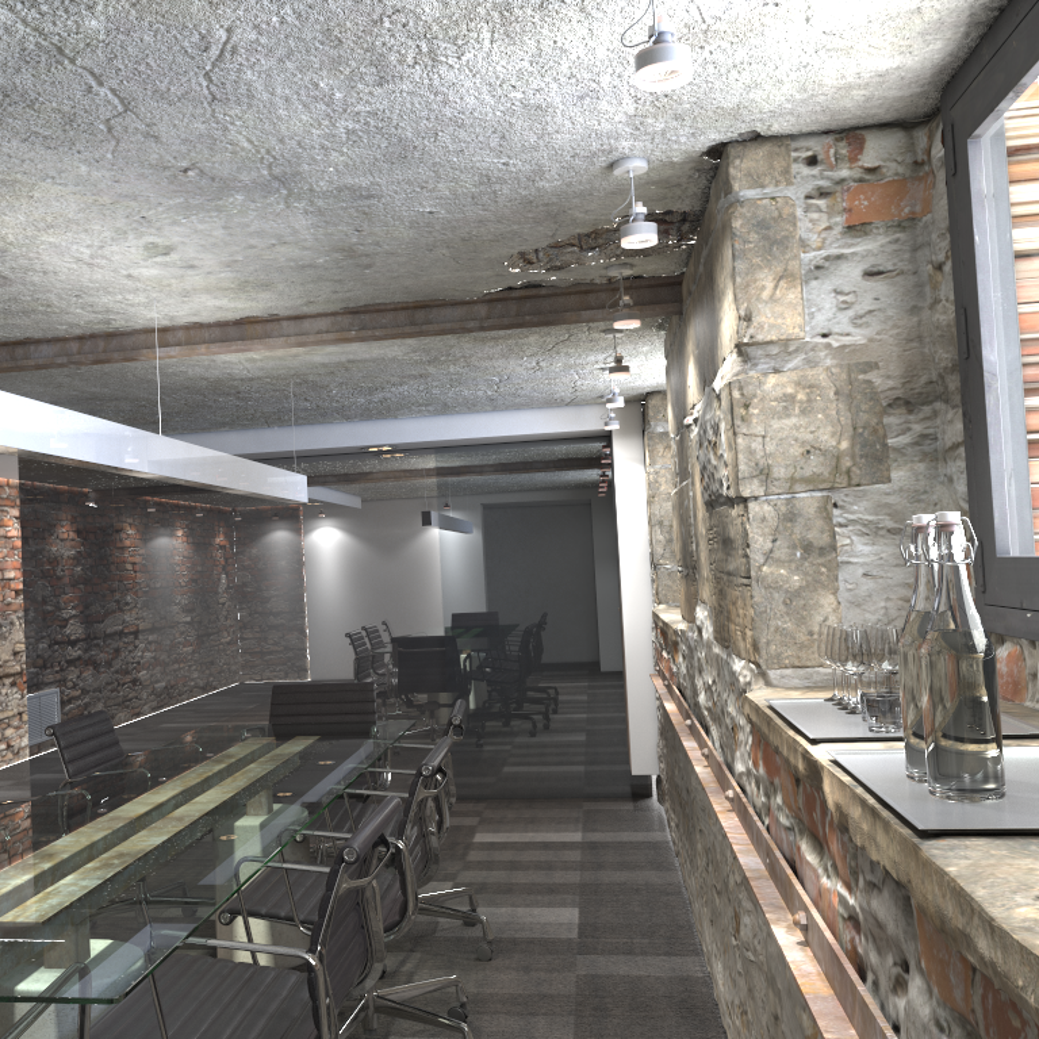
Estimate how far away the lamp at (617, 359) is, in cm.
432.1
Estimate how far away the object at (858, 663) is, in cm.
195.8
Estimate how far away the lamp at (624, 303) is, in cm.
337.0
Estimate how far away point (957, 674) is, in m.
1.230
